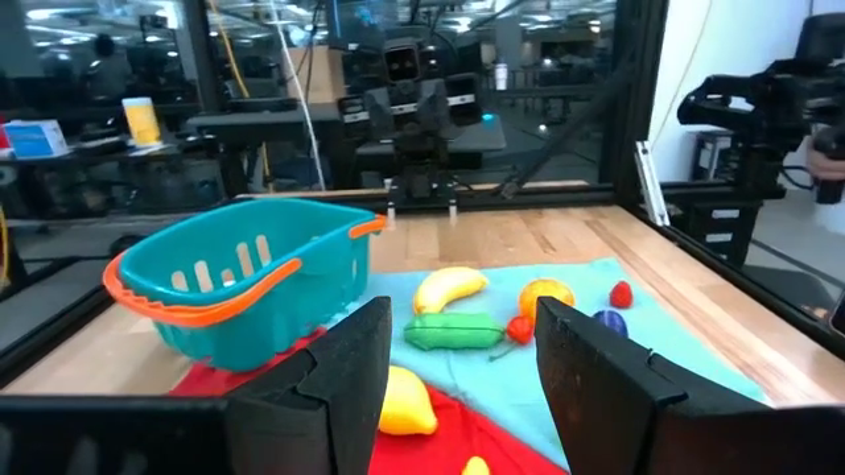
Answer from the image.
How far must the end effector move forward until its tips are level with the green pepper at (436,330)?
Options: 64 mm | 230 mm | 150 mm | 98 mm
230 mm
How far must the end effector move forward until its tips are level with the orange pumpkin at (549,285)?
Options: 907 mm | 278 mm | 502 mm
278 mm
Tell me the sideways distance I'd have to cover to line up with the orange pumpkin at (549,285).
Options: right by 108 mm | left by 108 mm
right by 108 mm
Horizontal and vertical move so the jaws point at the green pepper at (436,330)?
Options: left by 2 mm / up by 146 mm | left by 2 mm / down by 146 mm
left by 2 mm / down by 146 mm
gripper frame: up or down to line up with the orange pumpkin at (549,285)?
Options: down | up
down
